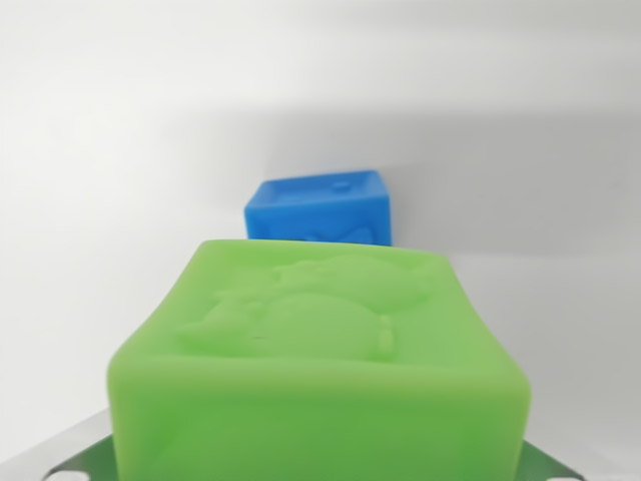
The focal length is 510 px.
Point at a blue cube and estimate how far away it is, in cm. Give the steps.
Location: (333, 207)
Endpoints: (245, 207), (389, 207)
Apparent span = 389 - 245 = 144 px
True span ≈ 5.3 cm
Distance from the camera = focal length * true span / apparent span = 510 * 5.3 / 144 = 18.8 cm
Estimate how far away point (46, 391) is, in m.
0.27
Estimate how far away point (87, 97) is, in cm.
22.6
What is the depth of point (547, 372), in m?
0.26
